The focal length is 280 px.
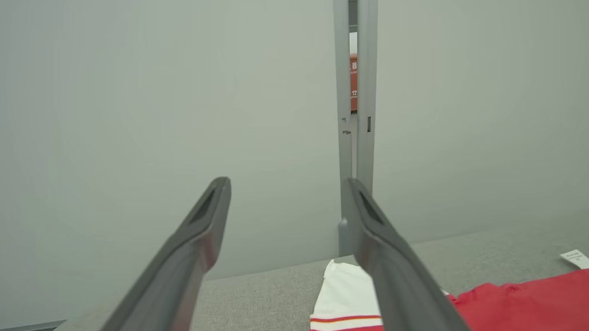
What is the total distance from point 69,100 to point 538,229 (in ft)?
2.793

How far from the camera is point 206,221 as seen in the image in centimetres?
8.2

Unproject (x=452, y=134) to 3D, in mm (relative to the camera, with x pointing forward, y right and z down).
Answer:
(674, 367, -73)

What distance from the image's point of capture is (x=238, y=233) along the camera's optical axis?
0.688 meters

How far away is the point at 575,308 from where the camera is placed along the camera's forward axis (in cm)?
28.9

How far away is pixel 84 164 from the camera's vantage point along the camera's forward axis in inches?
21.96

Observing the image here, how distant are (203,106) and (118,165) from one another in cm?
22.3

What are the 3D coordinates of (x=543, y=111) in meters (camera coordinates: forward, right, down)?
(0.693, 0.599, -0.129)

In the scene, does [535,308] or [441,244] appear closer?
[535,308]

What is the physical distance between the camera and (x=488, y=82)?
2.105 feet

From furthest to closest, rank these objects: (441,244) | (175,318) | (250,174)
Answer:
(250,174) > (441,244) > (175,318)

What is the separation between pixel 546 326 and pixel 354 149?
449 mm

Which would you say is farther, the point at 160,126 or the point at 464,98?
the point at 464,98

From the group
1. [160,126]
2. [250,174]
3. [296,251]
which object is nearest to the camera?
[160,126]

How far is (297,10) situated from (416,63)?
0.879 feet

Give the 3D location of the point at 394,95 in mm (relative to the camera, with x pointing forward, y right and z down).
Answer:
(619, 213, -151)

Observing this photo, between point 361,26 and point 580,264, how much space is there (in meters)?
0.505

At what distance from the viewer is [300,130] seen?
62.0 centimetres

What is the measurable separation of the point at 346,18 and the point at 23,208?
79.6 cm

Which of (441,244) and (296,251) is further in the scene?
(296,251)

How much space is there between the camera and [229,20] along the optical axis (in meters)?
0.518

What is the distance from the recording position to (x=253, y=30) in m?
0.532

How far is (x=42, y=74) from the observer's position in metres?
0.485
